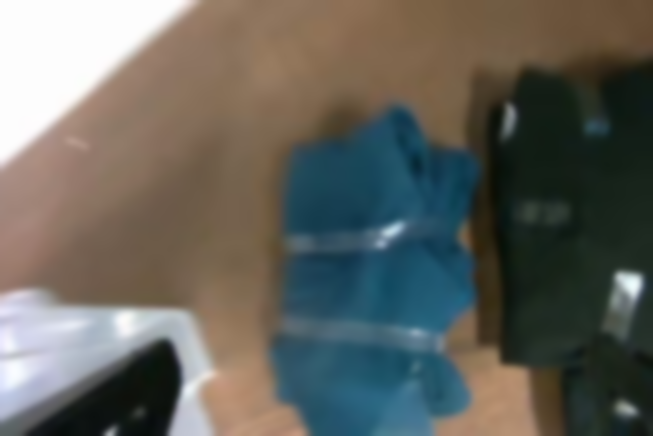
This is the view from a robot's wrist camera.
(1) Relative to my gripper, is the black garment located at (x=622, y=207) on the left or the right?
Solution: right
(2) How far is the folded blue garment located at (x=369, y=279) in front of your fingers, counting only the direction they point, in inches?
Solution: approx. 5.2 inches
